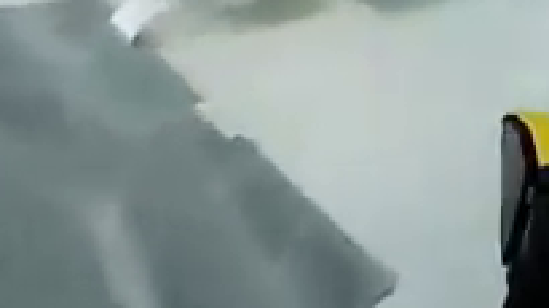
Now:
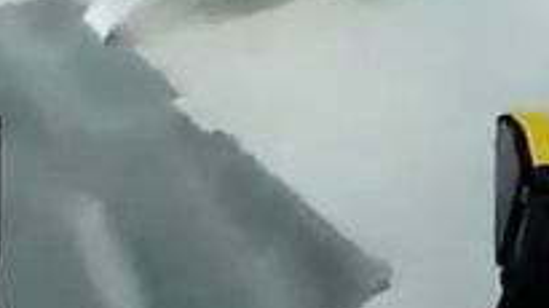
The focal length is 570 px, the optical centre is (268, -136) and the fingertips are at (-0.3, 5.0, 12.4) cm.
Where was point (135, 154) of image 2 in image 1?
[155, 156]
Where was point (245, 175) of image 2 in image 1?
[262, 180]
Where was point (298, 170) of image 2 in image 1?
[315, 178]
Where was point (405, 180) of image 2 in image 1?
[418, 191]
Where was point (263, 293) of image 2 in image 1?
[275, 294]
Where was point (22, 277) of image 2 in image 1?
[36, 275]
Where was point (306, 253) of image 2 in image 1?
[318, 257]
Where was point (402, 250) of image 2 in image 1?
[410, 258]
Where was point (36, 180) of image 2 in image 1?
[55, 179]
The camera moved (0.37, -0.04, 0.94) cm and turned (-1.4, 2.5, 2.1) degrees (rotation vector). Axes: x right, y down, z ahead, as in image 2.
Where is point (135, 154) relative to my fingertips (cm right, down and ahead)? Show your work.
Match in image 1: (155, 156)
Lens distortion: too large to triangulate
Estimated depth ~ 29.9 cm
Right of the camera ~ -7.9 cm
Down from the camera ~ 17.1 cm
Offset = (right, down, depth) - fingertips = (-7.9, 17.1, 29.9) - (-0.3, 5.0, 12.4) = (-7.6, 12.1, 17.5) cm
Would the fingertips close on that exact spot? no
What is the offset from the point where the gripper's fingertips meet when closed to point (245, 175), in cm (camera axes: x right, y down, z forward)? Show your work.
Match in image 1: (262, 180)
Lens distortion: too large to triangulate
Estimated depth ~ 30.0 cm
Right of the camera ~ -1.4 cm
Down from the camera ~ 18.3 cm
Offset = (right, down, depth) - fingertips = (-1.4, 18.3, 30.0) - (-0.3, 5.0, 12.4) = (-1.1, 13.3, 17.6) cm
Would the fingertips close on that exact spot? no
